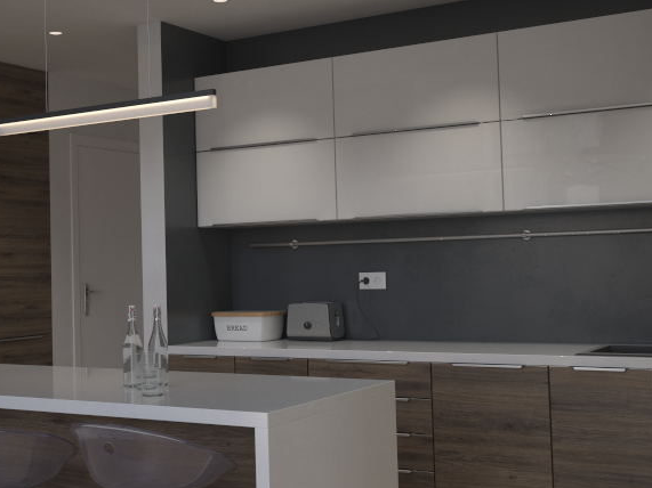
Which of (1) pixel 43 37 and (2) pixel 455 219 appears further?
(1) pixel 43 37

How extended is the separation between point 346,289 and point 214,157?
3.18ft

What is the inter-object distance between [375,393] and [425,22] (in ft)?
7.96

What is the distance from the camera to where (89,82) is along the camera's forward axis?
6581mm

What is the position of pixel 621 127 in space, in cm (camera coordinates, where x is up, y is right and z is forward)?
(49, 122, 429)

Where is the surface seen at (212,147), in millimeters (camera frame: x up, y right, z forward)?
(505, -591, 5255)

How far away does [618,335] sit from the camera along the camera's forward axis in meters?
4.61

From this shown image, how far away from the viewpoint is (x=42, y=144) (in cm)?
618

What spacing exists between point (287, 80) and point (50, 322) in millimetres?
2306

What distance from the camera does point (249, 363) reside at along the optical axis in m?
4.81

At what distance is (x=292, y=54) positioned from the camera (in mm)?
5398

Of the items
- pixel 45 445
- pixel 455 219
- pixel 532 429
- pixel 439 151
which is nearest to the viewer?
pixel 45 445

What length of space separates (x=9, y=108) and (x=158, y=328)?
316cm

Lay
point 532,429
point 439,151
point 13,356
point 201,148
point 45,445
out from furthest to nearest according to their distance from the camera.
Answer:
point 13,356 > point 201,148 > point 439,151 > point 532,429 > point 45,445

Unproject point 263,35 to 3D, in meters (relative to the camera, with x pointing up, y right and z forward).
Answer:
(1.14, -0.34, 5.49)

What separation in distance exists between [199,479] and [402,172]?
2401mm

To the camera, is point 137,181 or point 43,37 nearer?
point 43,37

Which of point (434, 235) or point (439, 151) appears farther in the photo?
point (434, 235)

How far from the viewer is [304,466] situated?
9.24 feet

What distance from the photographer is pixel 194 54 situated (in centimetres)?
533

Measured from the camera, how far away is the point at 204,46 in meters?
5.42

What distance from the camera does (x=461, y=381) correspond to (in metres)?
4.31

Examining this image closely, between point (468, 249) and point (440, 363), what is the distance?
776 millimetres
